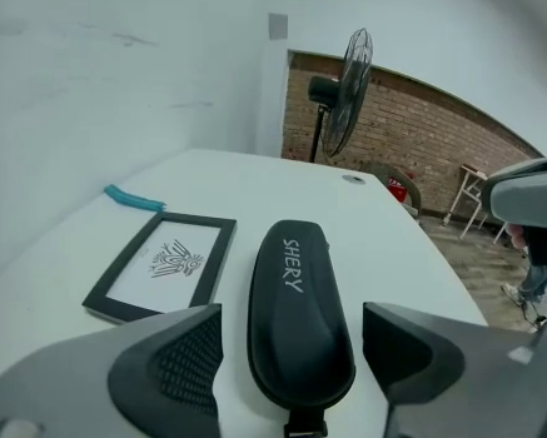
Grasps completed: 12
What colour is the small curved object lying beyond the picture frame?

The small curved object is blue.

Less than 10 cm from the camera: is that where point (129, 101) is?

No.

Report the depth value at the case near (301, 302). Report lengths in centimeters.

10.9 cm.

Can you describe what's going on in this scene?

A gripper is positioned over a white table holding a case with lettering on it, a framed drawing and a small curved object. Behind the table there is a fan on a stand, with a brick wall further back.

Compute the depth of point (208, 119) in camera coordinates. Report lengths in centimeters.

63.9 cm.

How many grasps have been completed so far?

12 grasps

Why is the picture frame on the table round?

It isn't round; it's rectangular.

